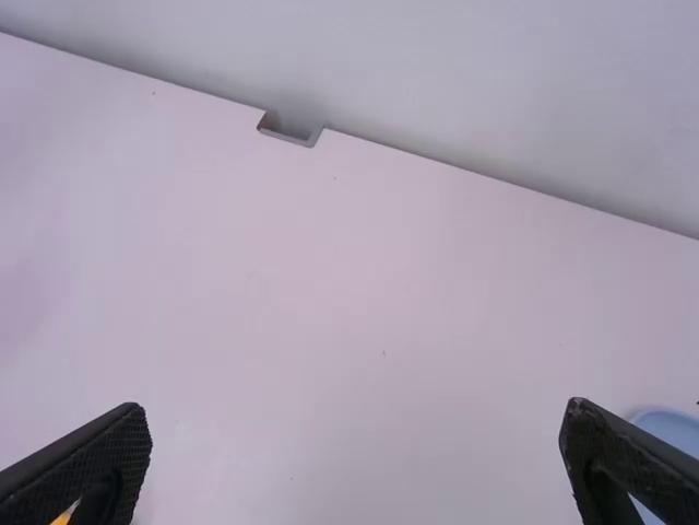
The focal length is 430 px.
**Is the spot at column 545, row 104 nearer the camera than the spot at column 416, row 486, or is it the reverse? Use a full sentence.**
When the spot at column 545, row 104 and the spot at column 416, row 486 are compared by distance to the camera, the closer is the spot at column 416, row 486.

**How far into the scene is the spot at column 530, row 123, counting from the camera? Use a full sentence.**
The spot at column 530, row 123 sits 15.4 in from the camera.

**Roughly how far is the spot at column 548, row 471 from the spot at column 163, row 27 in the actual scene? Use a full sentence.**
Measured point to point, the spot at column 548, row 471 and the spot at column 163, row 27 are 21.2 in apart.

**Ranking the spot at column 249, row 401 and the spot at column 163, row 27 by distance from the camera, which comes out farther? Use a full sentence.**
Depth comparison of the spot at column 249, row 401 and the spot at column 163, row 27: the farther is the spot at column 163, row 27.

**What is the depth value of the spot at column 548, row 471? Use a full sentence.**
The range from the camera to the spot at column 548, row 471 is 12.0 in.

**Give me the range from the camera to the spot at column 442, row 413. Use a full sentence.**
The spot at column 442, row 413 has a depth from the camera of 12.7 in.

